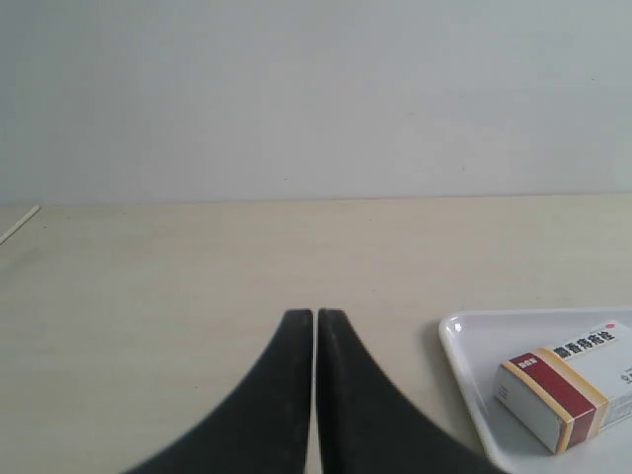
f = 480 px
Find the tray and give the pixel. Answer "NOT_FOUND" if you can't see it.
Answer: [464, 366]
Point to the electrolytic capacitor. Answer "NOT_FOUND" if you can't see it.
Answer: NOT_FOUND
Where in the image do you see any box, and how far from the camera (in centimeters)? Answer "NOT_FOUND" if you can't see it.
Answer: [563, 396], 31.3 cm
